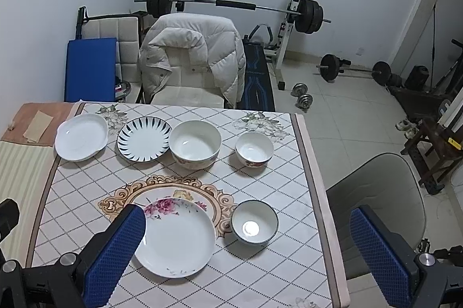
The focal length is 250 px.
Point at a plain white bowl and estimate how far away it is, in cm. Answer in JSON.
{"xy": [254, 220], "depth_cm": 60.8}
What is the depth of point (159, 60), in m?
1.197
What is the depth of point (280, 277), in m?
0.516
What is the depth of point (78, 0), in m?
0.965
